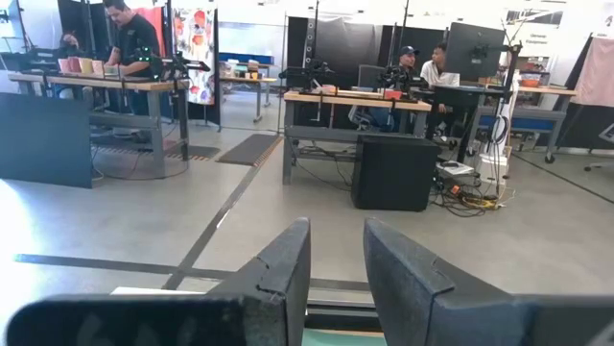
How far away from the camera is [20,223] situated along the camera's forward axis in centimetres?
192.9

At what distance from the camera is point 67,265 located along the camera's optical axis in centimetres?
157.8

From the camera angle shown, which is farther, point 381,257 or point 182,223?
point 182,223

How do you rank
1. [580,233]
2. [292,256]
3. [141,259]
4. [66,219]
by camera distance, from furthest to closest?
[580,233]
[66,219]
[141,259]
[292,256]

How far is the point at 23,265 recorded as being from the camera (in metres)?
1.561

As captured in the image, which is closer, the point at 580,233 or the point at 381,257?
the point at 381,257

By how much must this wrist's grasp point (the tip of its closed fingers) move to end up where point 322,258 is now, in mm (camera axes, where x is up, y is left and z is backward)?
(-451, -65, -1671)

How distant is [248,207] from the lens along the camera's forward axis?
2.326 m

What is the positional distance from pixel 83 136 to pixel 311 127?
1.771 metres

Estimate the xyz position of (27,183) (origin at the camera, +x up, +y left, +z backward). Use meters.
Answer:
(-0.059, 2.302, -2.504)

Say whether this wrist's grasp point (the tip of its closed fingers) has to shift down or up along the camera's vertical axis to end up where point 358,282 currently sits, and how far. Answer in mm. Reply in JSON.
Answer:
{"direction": "down", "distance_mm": 522}

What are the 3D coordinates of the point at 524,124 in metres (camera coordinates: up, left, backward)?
(0.664, -2.773, -3.976)

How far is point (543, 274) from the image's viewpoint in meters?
1.817

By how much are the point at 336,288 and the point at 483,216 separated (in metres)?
1.631

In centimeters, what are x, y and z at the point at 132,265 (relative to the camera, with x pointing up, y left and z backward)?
(-46.6, 91.8, -160.0)

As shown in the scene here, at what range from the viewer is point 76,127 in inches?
92.80

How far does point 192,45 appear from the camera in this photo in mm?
3128

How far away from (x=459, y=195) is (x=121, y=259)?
2.634m

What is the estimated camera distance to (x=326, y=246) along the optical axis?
189.0 cm

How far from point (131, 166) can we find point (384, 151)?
7.644ft

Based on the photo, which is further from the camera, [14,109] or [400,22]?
[400,22]

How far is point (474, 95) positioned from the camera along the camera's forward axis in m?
2.561

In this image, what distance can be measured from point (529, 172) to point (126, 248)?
4145mm

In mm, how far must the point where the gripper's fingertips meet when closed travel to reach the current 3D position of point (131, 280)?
1718

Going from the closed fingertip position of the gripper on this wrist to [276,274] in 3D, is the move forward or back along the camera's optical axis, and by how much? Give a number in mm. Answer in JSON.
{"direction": "back", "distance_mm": 44}

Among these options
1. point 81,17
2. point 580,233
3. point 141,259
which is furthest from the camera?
point 81,17

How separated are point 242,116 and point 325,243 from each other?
114.45 inches
